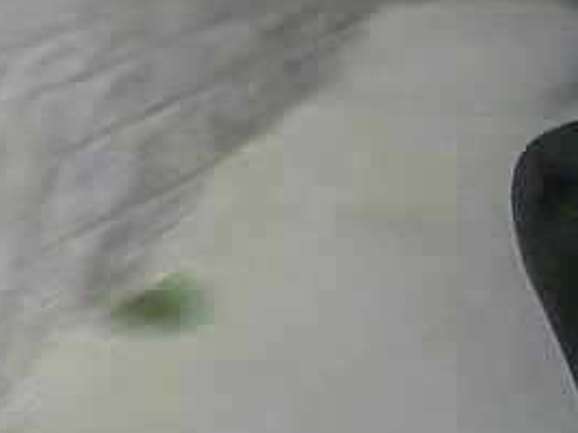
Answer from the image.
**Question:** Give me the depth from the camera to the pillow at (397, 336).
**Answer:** approximately 378 mm

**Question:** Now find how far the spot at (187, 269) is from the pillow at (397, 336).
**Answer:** approximately 107 mm

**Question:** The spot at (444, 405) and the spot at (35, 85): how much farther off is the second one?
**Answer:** approximately 436 mm

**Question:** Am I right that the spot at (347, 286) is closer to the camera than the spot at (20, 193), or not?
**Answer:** yep

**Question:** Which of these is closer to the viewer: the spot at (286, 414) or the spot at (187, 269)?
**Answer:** the spot at (286, 414)

